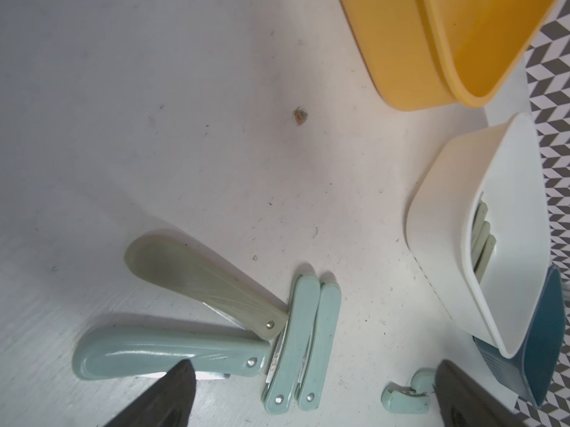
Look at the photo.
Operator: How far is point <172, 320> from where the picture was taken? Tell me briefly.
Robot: Its depth is about 14.7 centimeters.
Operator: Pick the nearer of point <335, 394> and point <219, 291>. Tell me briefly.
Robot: It's point <219, 291>.
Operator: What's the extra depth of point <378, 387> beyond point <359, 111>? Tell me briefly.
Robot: Roughly 3.9 centimeters.
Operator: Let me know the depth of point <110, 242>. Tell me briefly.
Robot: About 13.1 centimeters.
